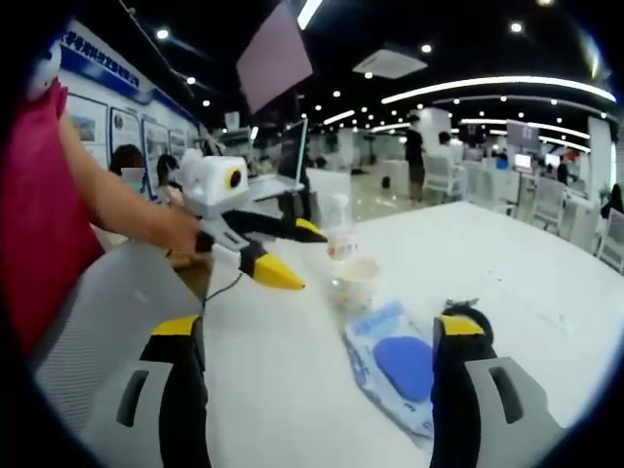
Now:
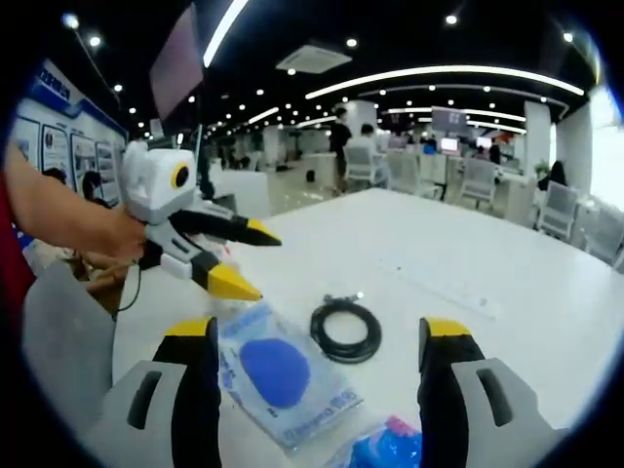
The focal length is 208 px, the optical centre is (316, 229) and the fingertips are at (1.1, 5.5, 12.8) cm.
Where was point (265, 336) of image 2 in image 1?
[400, 335]
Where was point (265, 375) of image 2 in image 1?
[402, 372]
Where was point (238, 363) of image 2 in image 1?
[372, 360]
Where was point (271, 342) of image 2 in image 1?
[407, 340]
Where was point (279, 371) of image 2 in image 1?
[415, 368]
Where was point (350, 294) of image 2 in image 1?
[469, 299]
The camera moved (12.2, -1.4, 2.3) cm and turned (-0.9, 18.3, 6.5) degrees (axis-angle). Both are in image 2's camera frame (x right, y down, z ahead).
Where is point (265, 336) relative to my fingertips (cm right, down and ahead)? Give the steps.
Same point in image 1: (400, 335)
Lens distortion: too large to triangulate
Estimated depth ≈ 26.2 cm
Right of the camera ≈ -7.2 cm
Down from the camera ≈ 15.3 cm
From the fingertips = (right, down, depth) - fingertips = (-7.2, 15.3, 26.2) - (1.1, 5.5, 12.8) = (-8.3, 9.8, 13.4) cm
Between the fingers? no
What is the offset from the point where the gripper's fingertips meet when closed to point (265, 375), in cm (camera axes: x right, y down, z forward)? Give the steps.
Same point in image 1: (402, 372)
Lens distortion: too large to triangulate
Estimated depth ≈ 20.2 cm
Right of the camera ≈ -6.2 cm
Down from the camera ≈ 17.9 cm
From the fingertips = (right, down, depth) - fingertips = (-6.2, 17.9, 20.2) - (1.1, 5.5, 12.8) = (-7.3, 12.4, 7.4) cm
Between the fingers? no
